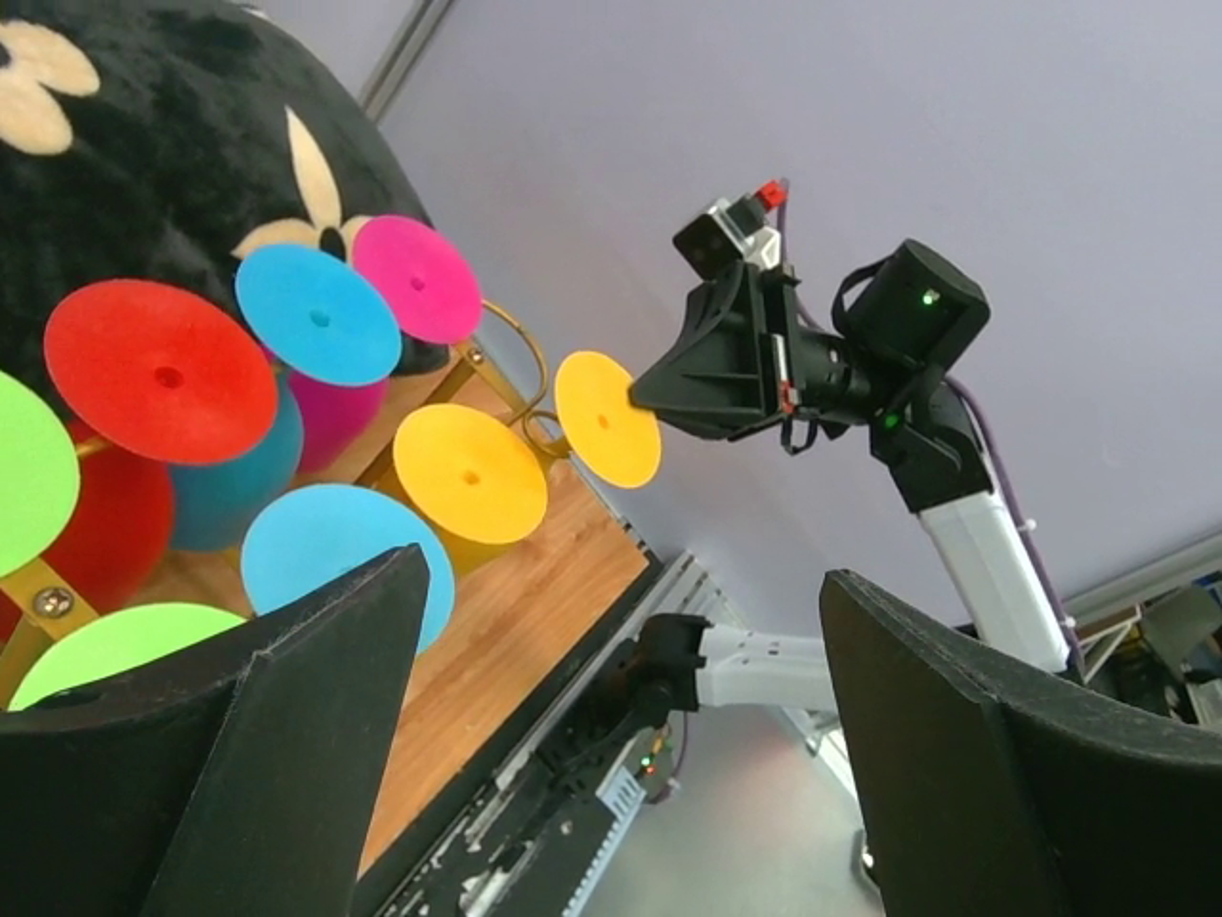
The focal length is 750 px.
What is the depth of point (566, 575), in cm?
84.7
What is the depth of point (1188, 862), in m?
0.055
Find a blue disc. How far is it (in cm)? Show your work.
Pixel: (316, 314)
Opposite edges: (247, 258), (388, 373)
Size in the image = √((388 − 247)² + (373 − 258)²) = 182 px
Real size ≈ 7.5 cm
Distance from the camera = focal length × real size ÷ size in the image = 750 × 7.5 ÷ 182 = 30.9 cm
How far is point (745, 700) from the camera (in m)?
0.670
